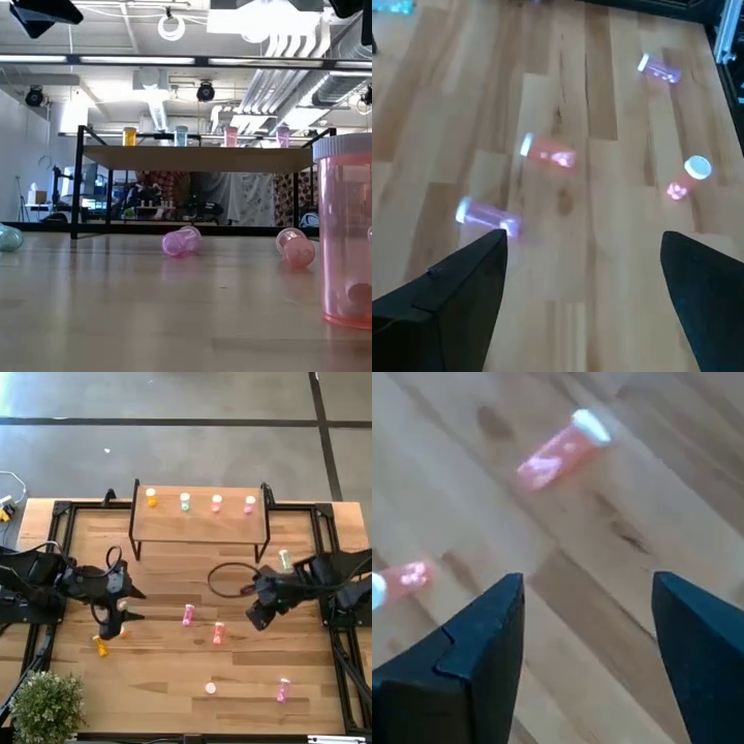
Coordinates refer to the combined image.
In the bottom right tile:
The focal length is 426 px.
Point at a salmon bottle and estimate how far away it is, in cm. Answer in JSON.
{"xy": [562, 451], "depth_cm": 30.4}
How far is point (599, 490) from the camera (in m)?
0.30
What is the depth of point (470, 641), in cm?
6.8
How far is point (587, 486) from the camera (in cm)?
30.0
